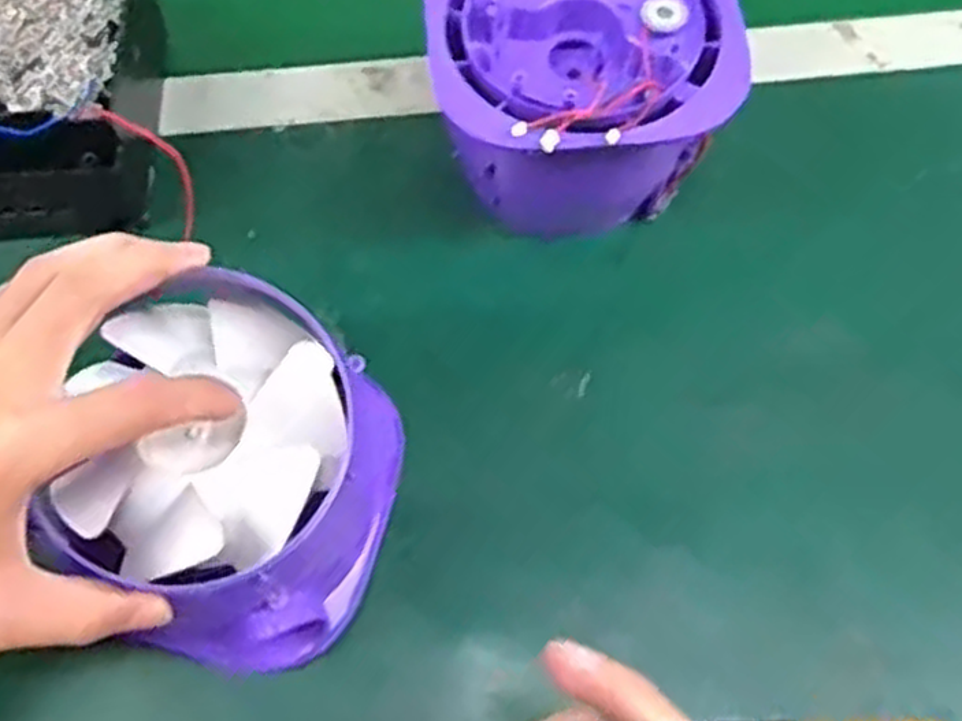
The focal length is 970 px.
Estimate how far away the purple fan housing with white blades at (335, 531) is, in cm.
38.9
